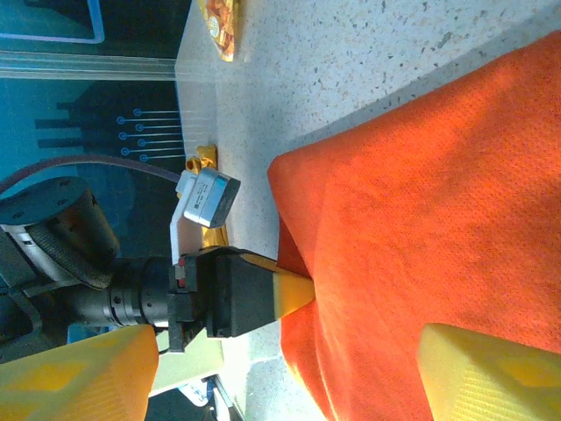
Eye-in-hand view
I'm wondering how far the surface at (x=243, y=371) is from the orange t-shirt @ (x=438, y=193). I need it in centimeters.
50.8cm
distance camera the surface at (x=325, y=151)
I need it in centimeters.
19.9cm
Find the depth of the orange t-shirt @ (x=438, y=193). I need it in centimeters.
14.0cm
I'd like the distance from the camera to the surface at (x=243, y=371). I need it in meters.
0.555m
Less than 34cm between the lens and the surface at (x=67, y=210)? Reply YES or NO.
YES
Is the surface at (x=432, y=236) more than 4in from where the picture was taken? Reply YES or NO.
YES
